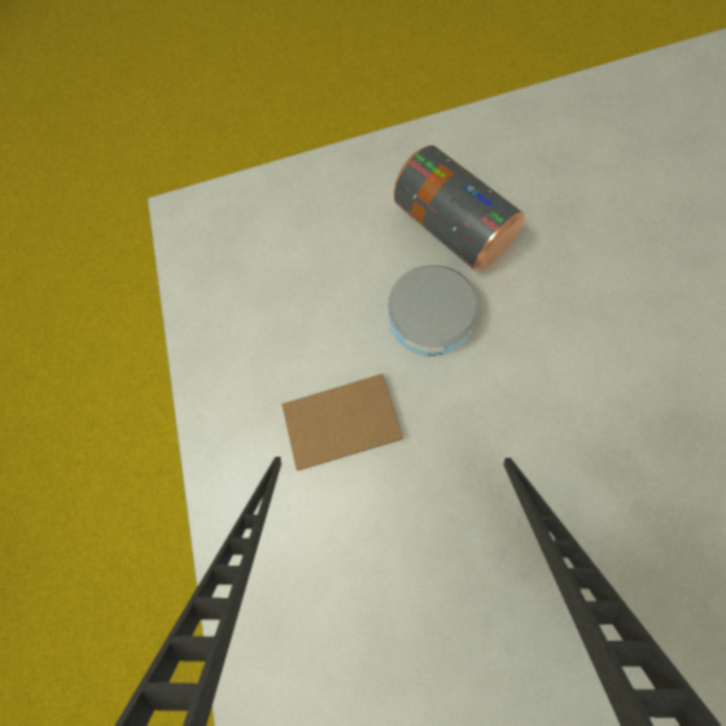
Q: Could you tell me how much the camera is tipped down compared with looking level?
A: 72°
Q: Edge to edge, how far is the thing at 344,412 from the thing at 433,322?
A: 35 mm
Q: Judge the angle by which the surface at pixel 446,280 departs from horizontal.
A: 0°
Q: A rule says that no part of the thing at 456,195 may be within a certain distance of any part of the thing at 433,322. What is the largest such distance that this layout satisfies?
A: 16 mm
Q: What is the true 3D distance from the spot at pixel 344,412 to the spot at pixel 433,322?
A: 117 mm
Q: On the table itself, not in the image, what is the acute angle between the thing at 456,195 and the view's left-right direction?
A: 48°
